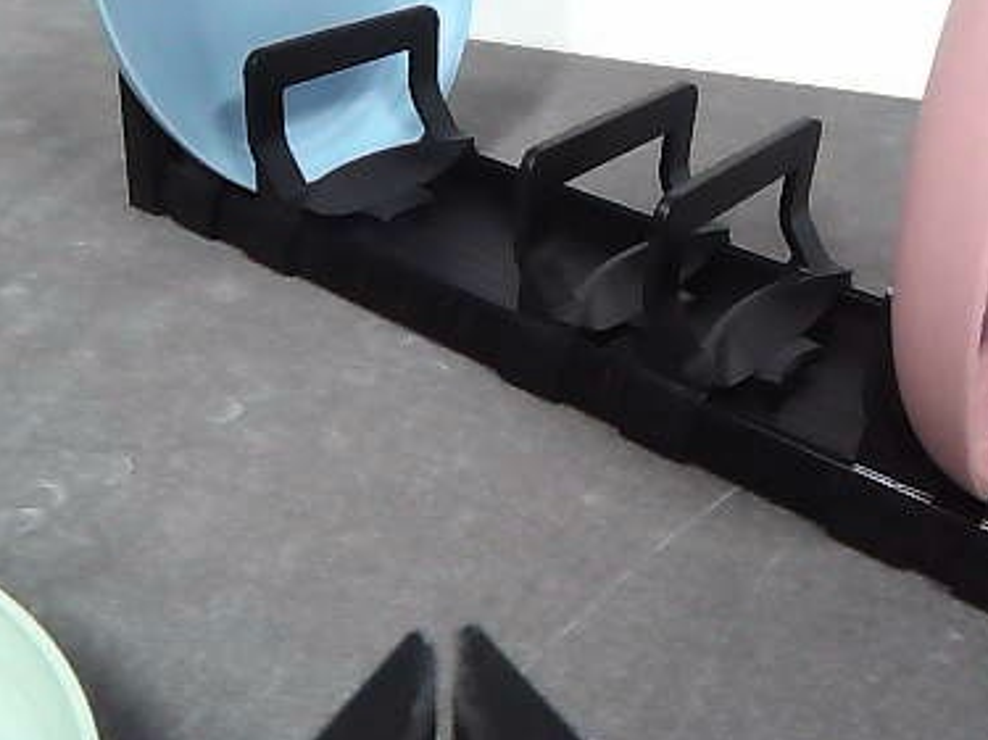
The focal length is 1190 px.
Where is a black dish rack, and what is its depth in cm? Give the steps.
Pixel: (736, 362)
Opposite edges: (632, 439), (781, 130)
Apparent span = √((781 − 632)² + (439 − 130)²) = 343 px
Actual span ≈ 11.4 cm
Distance from the camera = focal length × actual span / apparent span = 1190 × 11.4 / 343 = 39.6 cm
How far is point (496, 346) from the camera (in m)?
0.398
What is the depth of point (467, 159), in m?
0.511
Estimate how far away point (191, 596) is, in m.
0.301
